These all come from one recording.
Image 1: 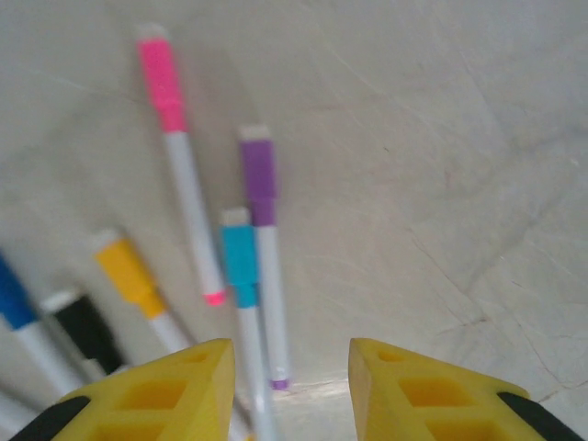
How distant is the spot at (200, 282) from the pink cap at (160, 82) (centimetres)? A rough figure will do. 8 centimeters
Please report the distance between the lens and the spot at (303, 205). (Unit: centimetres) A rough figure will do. 16 centimeters
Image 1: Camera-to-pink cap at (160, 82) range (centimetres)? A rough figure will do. 14 centimeters
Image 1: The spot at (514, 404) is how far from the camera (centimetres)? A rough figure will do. 6 centimeters
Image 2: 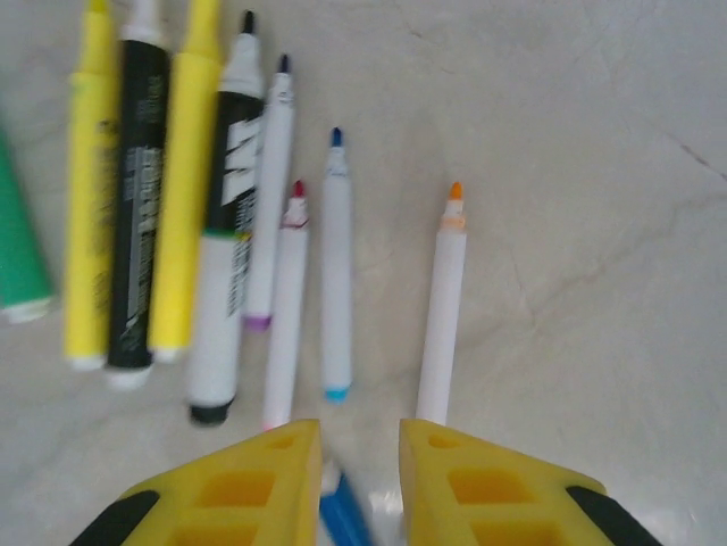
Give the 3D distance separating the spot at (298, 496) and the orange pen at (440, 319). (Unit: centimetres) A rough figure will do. 9 centimeters
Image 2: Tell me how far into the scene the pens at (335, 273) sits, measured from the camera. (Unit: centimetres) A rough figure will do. 15 centimeters
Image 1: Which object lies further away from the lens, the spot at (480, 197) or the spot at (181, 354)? the spot at (480, 197)
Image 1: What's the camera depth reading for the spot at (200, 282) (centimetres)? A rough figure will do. 15 centimeters
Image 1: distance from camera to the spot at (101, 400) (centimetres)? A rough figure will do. 6 centimeters
